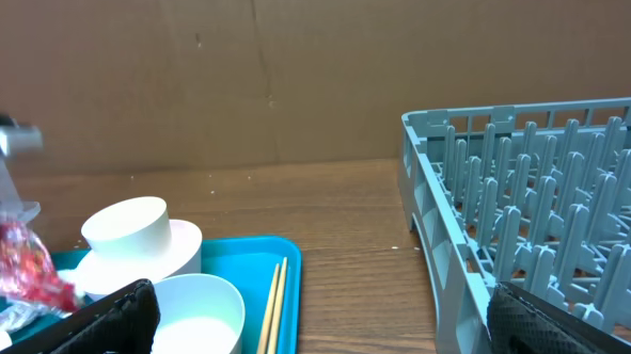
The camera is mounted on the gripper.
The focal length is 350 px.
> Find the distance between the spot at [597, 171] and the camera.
Approximately 45.3 centimeters.
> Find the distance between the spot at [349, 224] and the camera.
Approximately 45.3 centimeters.
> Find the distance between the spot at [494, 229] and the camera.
Approximately 36.3 centimeters.
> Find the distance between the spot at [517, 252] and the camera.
Approximately 33.0 centimeters.
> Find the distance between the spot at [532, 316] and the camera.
Approximately 7.5 centimeters.
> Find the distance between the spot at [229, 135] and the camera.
Approximately 63.7 centimeters.
